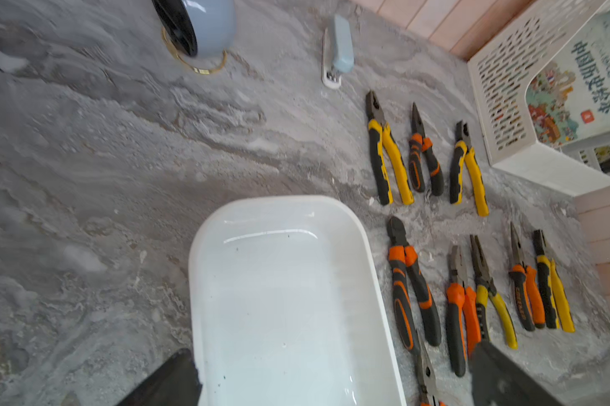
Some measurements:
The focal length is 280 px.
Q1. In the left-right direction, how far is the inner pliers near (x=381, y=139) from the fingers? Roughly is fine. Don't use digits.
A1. right seven centimetres

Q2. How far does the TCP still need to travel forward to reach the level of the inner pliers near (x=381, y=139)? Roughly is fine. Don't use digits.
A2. thirty-four centimetres

